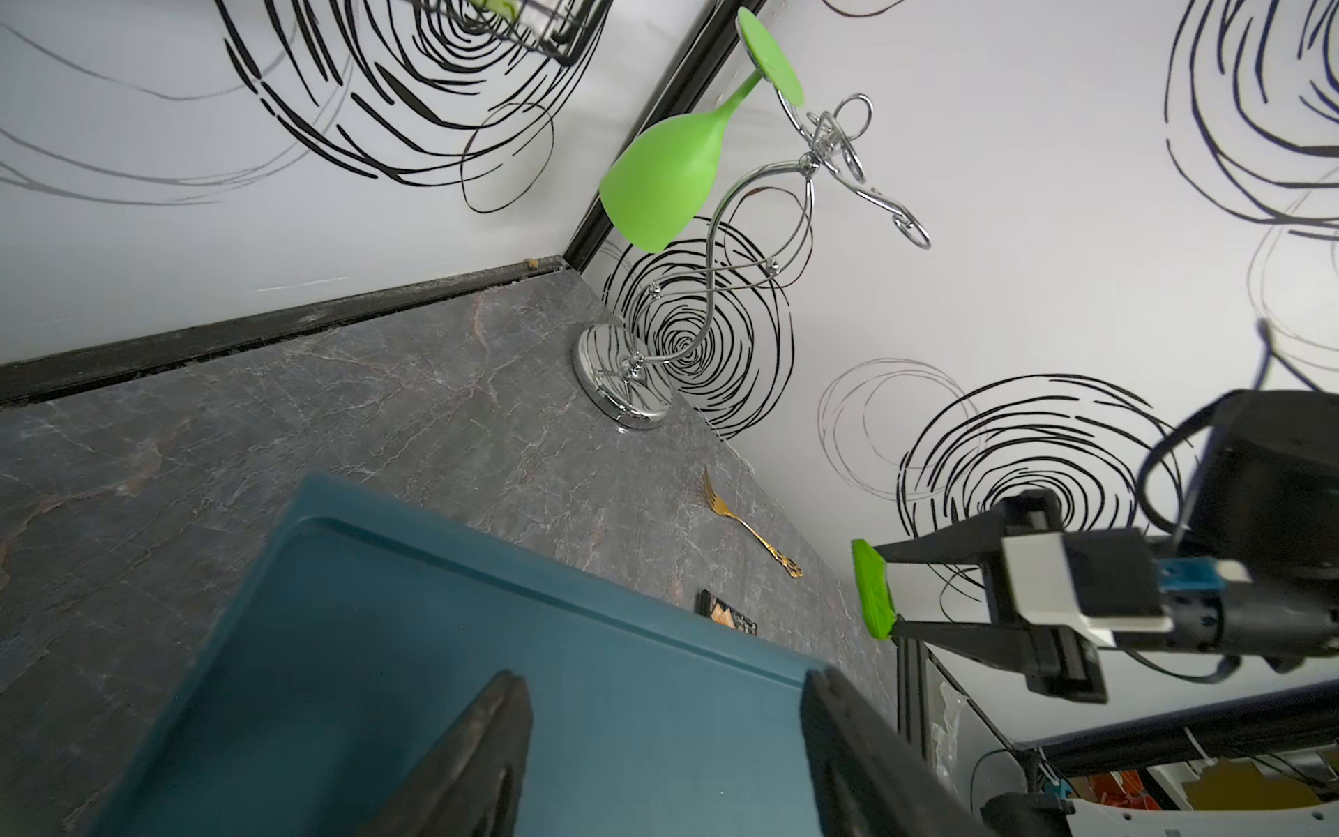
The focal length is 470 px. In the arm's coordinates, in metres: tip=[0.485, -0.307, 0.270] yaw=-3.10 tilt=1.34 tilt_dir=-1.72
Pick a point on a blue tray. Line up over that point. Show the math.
Blue tray: at (388, 605)
Spot straight below the gripper: (569, 734)
Gap right in the picture ≈ -0.049 m
Gap up in the picture ≈ 0.018 m
Picture right, in the arm's axes = (cos(yaw), sin(yaw)) = (cos(-3.10), sin(-3.10)) = (-0.999, -0.042)
Picture up, in the arm's axes = (-sin(yaw), cos(yaw)) = (0.042, -0.999)
Move = gap right · picture right + gap up · picture up = -0.049 · (-0.999, -0.042) + 0.018 · (0.042, -0.999) = (0.050, -0.016) m
New position = tip + move = (0.485, -0.307) + (0.050, -0.016) = (0.535, -0.323) m
Distance to move = √(0.050² + (-0.016)²) = 0.052 m
Lined up before the move (within 0.02 m)? 0.052 ≥ 0.02, so no
